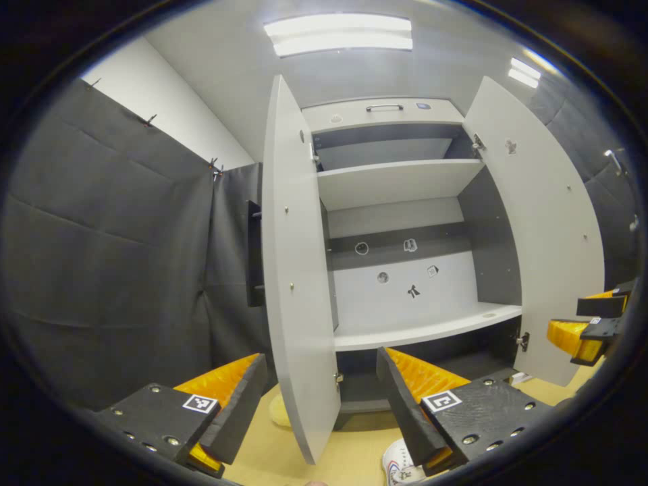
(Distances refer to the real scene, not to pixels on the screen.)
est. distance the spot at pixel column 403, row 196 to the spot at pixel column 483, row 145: 14 in.
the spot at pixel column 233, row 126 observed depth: 89 in.
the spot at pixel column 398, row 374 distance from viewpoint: 4 in.
